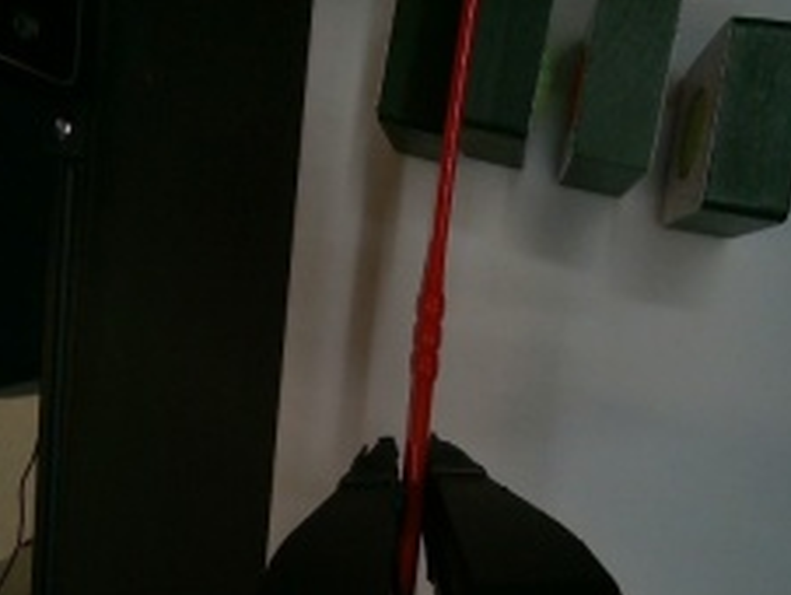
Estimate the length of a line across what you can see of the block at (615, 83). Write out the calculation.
True size ≈ 1.9 cm
Opposite edges: (583, 77), (662, 92)
Size in pixels = sqrt((662 - 583)^2 + (92 - 77)^2) = 80 px
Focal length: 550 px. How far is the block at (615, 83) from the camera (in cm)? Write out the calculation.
Depth = focal length * true size / size in pixels = 550 * 1.9 / 80 = 13.1 cm
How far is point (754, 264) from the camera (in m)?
0.17
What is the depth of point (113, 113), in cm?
20.9
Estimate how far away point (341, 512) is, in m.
0.10
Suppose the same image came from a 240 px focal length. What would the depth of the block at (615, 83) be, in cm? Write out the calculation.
Depth = focal length * true size / size in pixels = 240 * 1.9 / 80 = 5.7 cm
